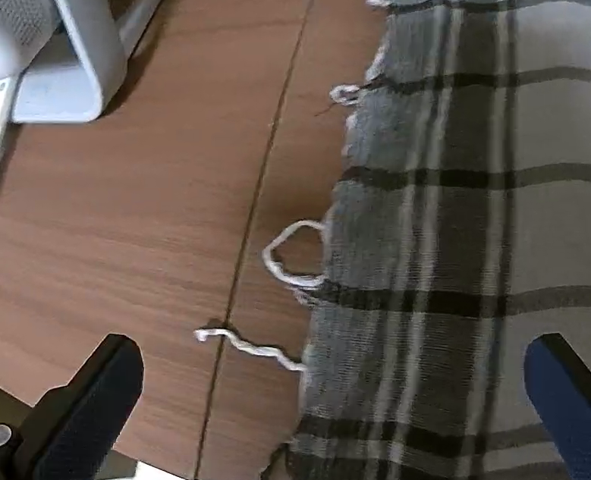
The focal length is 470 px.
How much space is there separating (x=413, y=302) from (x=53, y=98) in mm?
266

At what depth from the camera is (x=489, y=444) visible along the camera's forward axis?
15.2 cm

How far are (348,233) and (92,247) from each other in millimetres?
145

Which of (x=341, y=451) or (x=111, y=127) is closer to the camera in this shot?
(x=341, y=451)

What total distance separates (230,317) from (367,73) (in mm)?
136

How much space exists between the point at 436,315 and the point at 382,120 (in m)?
0.093

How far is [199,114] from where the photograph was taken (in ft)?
0.825

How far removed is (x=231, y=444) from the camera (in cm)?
18.8

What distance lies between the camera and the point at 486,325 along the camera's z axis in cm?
16.7

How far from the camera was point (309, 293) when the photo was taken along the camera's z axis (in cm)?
19.6

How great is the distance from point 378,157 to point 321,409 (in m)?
0.111

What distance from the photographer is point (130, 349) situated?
103 mm

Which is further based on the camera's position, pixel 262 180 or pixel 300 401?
pixel 262 180

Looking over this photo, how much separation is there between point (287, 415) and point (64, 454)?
0.122 metres

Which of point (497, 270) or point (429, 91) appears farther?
point (429, 91)

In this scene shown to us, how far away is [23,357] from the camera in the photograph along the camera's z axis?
24.0 cm

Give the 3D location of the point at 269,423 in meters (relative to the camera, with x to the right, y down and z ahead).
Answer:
(-0.012, 0.077, 0.186)

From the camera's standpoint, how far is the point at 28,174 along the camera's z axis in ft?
0.940

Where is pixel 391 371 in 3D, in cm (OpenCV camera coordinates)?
(3.6, 5.2, 17.4)

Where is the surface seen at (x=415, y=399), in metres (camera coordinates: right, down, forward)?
(0.045, 0.062, 0.167)

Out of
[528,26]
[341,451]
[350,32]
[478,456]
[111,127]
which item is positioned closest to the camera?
[478,456]

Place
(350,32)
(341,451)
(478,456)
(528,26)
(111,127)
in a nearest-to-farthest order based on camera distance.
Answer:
(478,456) < (341,451) < (528,26) < (350,32) < (111,127)

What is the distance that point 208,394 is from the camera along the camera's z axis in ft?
0.652
